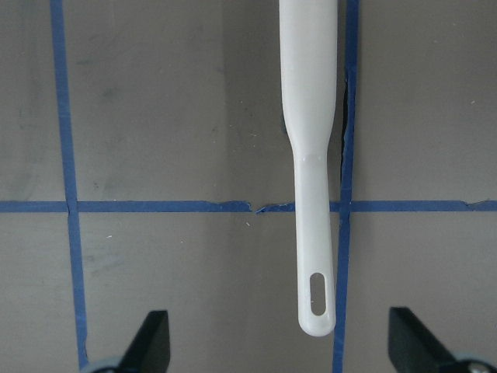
**Question:** Approach-axis distance from fingertips to the handle at pixel (x=314, y=259), please.
A) 133 millimeters B) 49 millimeters C) 81 millimeters
**Answer:** C

**Question:** how far should the hand go to the side and up or down to be in front of the handle at pixel (x=314, y=259)
A) right by 31 millimeters; up by 2 millimeters B) left by 31 millimeters; up by 2 millimeters
**Answer:** A

